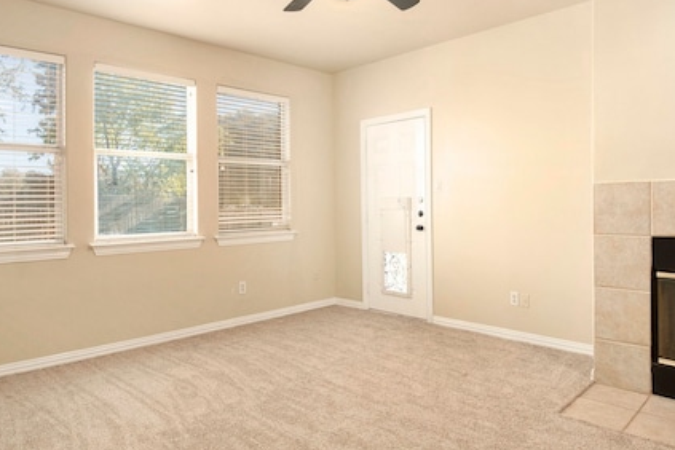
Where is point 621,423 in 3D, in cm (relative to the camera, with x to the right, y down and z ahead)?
(158, 110, 265)

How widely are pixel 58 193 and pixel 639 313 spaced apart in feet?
14.3

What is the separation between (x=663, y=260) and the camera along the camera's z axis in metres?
2.91

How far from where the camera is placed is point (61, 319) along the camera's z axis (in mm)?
4019

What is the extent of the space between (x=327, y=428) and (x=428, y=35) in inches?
138

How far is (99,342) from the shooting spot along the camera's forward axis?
13.8 ft

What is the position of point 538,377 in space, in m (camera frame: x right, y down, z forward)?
(1.41, 1.06, 3.34)

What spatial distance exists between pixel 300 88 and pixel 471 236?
2.64 meters

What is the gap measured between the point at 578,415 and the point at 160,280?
352 cm

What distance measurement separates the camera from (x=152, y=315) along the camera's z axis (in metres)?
4.50

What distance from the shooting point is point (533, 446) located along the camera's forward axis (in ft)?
8.07

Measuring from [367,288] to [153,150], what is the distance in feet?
8.89

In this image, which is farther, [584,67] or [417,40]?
[417,40]

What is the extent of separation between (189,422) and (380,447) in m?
1.13

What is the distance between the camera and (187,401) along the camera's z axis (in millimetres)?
3189

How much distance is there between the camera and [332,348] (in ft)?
13.6

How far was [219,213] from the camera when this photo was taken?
495 centimetres

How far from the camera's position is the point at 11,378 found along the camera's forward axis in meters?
3.72

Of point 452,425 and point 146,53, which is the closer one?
point 452,425

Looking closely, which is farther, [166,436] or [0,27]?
[0,27]

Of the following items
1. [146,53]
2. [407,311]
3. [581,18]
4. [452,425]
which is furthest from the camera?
[407,311]

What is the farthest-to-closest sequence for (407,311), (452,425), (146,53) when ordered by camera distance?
(407,311)
(146,53)
(452,425)

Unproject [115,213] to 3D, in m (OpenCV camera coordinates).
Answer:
(-1.91, -0.12, 4.33)
